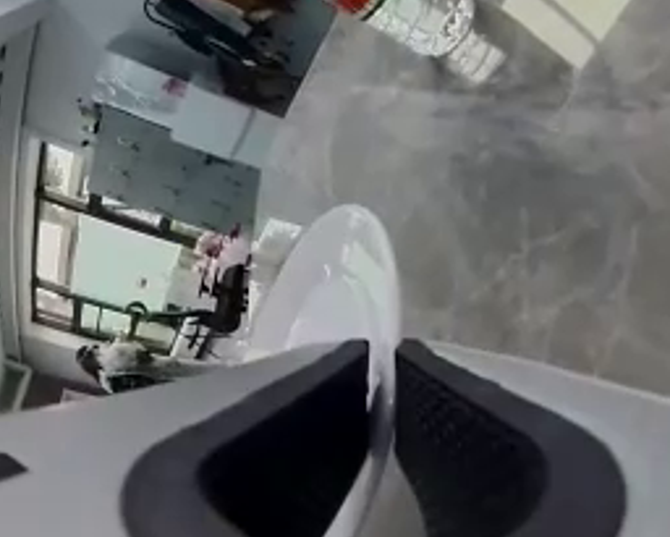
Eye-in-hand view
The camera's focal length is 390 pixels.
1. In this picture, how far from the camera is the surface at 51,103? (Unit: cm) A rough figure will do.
Maybe 298 cm.
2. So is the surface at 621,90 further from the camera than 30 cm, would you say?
No
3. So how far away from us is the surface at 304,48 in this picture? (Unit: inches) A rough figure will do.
I'd estimate 111 in.
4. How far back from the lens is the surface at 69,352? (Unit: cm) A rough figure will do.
It's 578 cm away.
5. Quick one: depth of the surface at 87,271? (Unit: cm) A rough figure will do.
Depth: 489 cm.
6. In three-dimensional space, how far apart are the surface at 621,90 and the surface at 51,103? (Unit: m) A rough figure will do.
It's about 4.14 m.
